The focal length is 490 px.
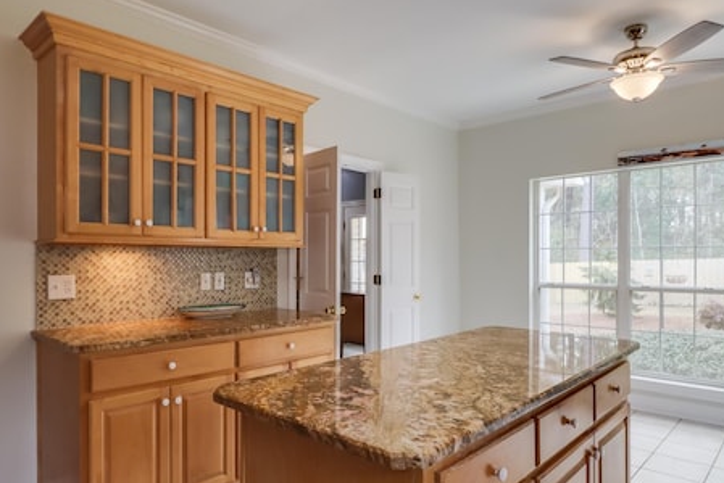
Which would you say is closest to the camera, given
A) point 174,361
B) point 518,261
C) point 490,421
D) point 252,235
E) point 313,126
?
point 490,421

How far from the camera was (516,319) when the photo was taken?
16.0 ft

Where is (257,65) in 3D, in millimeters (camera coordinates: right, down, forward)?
(-737, -1231, 3523)

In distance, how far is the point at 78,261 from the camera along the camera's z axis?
2579 millimetres

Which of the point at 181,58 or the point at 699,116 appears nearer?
the point at 181,58

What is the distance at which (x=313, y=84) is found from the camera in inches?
155

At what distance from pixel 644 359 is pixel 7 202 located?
15.7 ft

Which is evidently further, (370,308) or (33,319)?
(370,308)

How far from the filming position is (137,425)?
7.11 ft

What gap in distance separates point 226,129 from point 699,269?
12.7 feet

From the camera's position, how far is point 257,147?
3029 mm

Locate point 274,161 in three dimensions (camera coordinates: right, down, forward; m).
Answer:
(-0.56, -0.50, 3.16)

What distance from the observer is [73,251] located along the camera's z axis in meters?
2.57

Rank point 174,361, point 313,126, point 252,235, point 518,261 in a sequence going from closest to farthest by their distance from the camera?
1. point 174,361
2. point 252,235
3. point 313,126
4. point 518,261

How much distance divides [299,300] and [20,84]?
6.85ft

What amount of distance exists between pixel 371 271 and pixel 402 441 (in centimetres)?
338

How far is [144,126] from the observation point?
8.29ft

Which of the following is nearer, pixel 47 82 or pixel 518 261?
pixel 47 82

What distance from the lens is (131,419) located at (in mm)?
2147

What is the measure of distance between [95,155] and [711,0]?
3440mm

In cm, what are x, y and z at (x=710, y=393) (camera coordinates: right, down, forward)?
(277, 122, 383)

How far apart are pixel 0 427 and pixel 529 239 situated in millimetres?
4374

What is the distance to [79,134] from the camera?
234 centimetres
